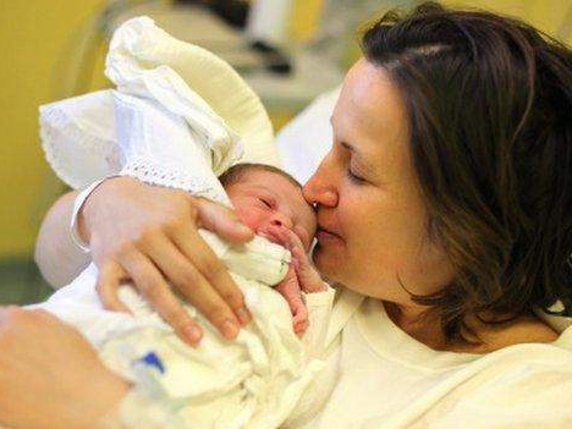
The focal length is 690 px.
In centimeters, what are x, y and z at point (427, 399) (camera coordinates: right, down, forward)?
(19, 24, 91)

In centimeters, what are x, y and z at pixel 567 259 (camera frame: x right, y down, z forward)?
(41, 7, 100)

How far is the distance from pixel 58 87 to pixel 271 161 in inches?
48.9

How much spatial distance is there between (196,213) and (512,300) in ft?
1.55

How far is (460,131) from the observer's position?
841 millimetres

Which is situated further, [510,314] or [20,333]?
[510,314]

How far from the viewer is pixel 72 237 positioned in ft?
3.39

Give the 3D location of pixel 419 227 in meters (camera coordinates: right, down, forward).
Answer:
(0.18, 0.02, 0.92)

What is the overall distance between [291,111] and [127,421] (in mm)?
1439

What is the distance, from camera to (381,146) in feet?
2.91

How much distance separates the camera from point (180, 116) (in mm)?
1025

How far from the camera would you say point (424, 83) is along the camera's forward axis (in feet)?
2.81

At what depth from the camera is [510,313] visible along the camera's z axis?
1.03 metres

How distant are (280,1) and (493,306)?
1274mm

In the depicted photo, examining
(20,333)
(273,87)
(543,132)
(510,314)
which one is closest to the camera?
(20,333)

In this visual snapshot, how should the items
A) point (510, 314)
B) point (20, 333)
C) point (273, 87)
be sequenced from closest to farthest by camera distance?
1. point (20, 333)
2. point (510, 314)
3. point (273, 87)

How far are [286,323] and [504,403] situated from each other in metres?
0.29

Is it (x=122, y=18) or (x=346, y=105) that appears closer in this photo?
(x=346, y=105)

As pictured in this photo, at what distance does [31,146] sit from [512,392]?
184 centimetres

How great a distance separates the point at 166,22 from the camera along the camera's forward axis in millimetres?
2161

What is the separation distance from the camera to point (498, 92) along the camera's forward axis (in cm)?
83

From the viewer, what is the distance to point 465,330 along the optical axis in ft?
3.36

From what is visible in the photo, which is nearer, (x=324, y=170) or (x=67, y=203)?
(x=324, y=170)
